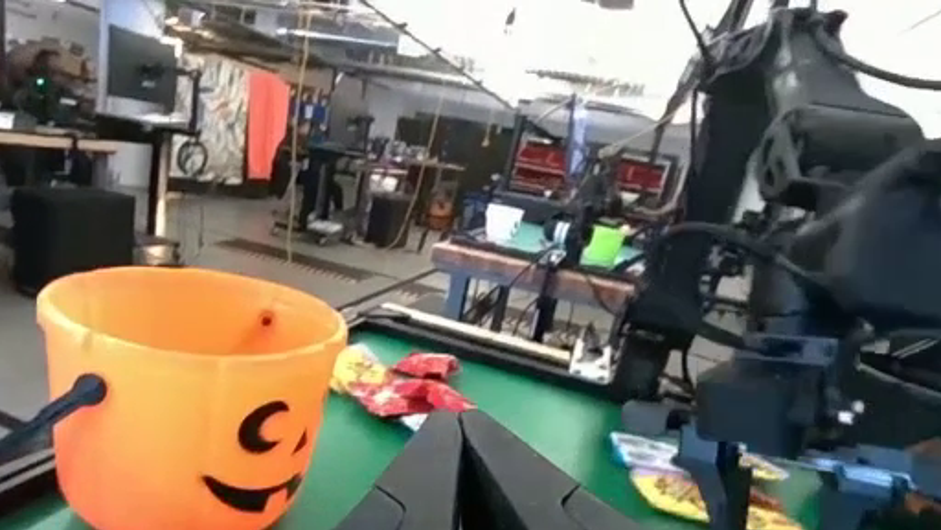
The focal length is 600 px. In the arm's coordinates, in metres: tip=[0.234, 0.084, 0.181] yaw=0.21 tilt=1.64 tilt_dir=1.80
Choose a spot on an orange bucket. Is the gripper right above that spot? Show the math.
Orange bucket: at (190, 387)
Going straight down, the gripper lands: below the picture
Gap right in the picture ≈ -0.106 m
Gap up in the picture ≈ 0.167 m
Picture right, in the arm's axes = (cos(yaw), sin(yaw)) = (cos(0.21), sin(0.21)) = (0.978, 0.208)
Picture up, in the arm's axes = (-sin(yaw), cos(yaw)) = (-0.208, 0.978)
Move = gap right × picture right + gap up × picture up = -0.106 × (0.978, 0.208) + 0.167 × (-0.208, 0.978) = (-0.138, 0.141) m
Goal = tip + move = (0.234, 0.084) + (-0.138, 0.141) = (0.096, 0.225) m
Distance to move = √((-0.138)² + 0.141²) = 0.197 m
Lined up (within 0.02 m)? 0.197 ≥ 0.02, so no
